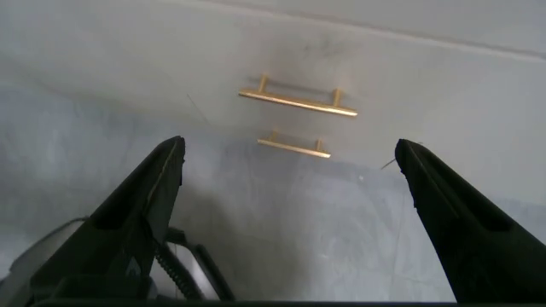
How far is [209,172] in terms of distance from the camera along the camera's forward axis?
2.517 feet

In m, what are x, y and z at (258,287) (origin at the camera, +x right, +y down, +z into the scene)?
(-0.035, 0.337, 0.695)

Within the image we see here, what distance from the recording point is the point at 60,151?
2.686 feet

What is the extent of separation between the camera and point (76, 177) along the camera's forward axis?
2.606ft

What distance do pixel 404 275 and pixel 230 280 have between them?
0.424m

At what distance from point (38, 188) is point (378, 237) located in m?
0.939

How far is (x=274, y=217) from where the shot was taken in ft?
2.385

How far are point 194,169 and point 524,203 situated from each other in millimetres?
832

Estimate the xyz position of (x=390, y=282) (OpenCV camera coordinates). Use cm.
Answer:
(28.2, 31.2, 66.6)

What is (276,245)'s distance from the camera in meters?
0.713

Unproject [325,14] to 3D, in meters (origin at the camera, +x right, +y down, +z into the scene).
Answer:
(0.040, -0.104, 0.212)

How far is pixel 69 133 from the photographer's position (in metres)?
0.830

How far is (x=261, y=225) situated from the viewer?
2.380 ft

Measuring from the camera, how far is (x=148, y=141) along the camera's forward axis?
0.803 metres

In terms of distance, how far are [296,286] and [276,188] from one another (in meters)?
0.246

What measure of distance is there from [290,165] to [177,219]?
0.333 meters

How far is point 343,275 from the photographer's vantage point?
0.679 metres

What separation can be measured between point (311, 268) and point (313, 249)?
45 mm
